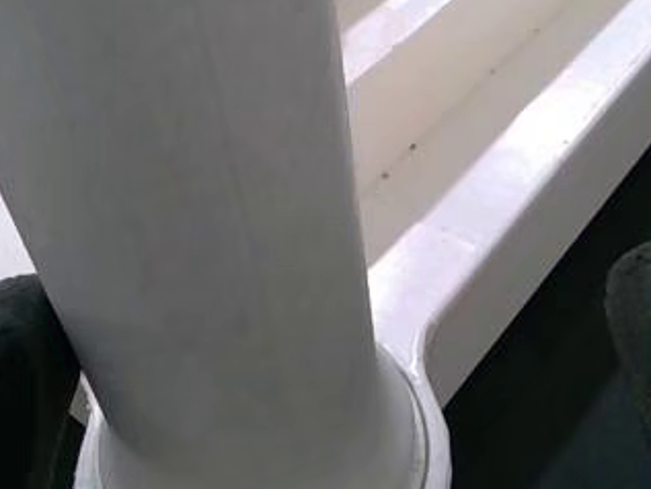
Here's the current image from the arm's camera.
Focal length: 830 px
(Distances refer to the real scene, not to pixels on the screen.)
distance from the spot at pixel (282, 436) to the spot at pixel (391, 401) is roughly 1.7cm
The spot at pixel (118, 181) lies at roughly 6.8cm from the camera.
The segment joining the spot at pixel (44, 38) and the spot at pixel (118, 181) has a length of 1.3cm.
